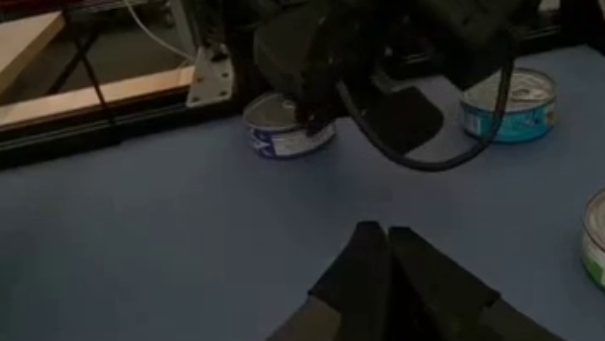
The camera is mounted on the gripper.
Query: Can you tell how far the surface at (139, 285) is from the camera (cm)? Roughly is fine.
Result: The depth is 41 cm.
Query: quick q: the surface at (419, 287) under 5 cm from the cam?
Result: no
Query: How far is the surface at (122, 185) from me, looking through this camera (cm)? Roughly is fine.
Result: 54 cm, roughly.
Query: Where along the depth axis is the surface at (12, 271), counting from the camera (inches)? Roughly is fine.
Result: That's 18 in.
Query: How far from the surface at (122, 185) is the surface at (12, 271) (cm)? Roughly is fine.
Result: I get 12 cm.
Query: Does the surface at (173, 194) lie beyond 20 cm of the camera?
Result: yes
